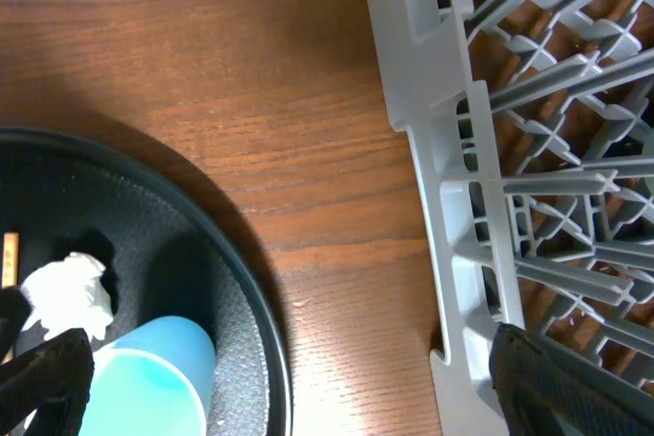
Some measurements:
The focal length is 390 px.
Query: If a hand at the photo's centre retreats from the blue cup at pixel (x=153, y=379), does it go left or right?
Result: right
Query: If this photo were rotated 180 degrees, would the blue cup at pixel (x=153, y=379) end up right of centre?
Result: yes
